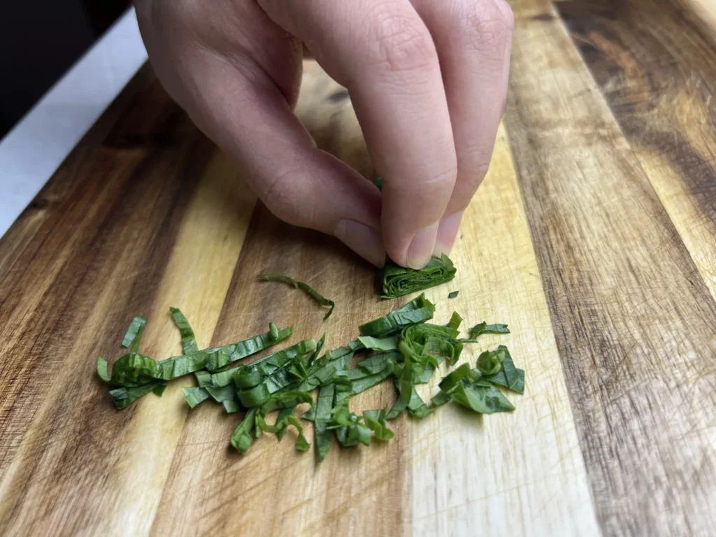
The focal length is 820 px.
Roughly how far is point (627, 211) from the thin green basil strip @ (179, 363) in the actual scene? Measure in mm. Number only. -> 126
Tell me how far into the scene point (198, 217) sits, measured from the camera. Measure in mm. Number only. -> 243
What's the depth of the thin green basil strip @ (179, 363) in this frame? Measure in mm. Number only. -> 202
